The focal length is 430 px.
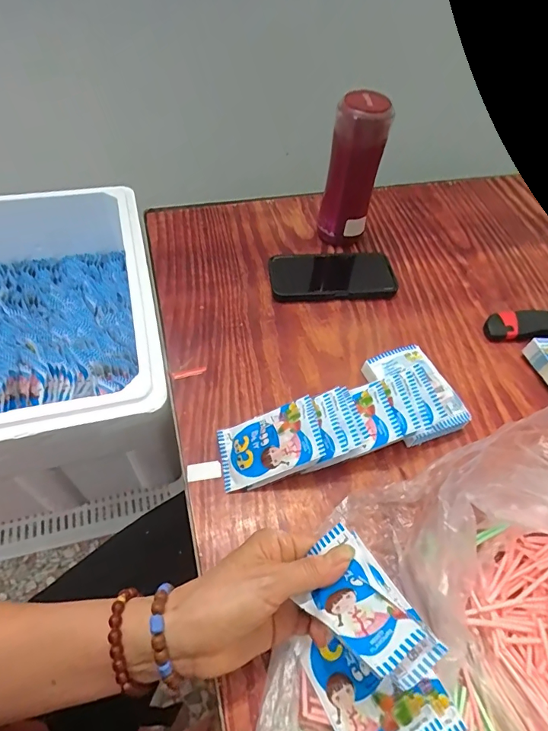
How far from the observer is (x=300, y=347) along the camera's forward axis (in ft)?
1.686

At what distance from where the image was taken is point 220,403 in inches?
18.20

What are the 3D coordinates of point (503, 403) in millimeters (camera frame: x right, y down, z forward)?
(257, 42, 479)

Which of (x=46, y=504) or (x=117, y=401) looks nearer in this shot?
(x=117, y=401)

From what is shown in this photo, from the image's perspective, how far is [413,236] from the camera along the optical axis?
657 mm

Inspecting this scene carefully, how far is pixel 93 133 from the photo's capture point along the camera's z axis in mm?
459

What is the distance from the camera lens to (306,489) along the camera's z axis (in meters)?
0.410

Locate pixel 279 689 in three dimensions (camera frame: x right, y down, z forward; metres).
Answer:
(0.004, 0.229, 0.303)

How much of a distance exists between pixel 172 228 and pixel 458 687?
0.615m

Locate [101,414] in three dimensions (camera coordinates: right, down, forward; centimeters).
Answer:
(-17.8, 5.1, 44.0)

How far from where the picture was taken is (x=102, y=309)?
2.180ft

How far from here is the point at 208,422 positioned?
44.7 centimetres

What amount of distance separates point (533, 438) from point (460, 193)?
0.528 m

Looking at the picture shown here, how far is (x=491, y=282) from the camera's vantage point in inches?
23.72

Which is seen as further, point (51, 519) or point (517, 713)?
point (51, 519)

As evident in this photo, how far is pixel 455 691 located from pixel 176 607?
0.217 m

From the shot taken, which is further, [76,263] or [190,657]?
[76,263]

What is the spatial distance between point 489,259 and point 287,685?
59.5 cm

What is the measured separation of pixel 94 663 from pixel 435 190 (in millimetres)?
782

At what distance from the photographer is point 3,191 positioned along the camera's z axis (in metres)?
0.620

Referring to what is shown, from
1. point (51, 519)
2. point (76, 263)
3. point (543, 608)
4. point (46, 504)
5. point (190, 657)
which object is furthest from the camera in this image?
point (51, 519)

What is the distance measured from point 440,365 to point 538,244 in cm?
32.7

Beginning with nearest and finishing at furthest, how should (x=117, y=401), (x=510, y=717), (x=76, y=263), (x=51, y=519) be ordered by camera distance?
(x=510, y=717), (x=117, y=401), (x=76, y=263), (x=51, y=519)
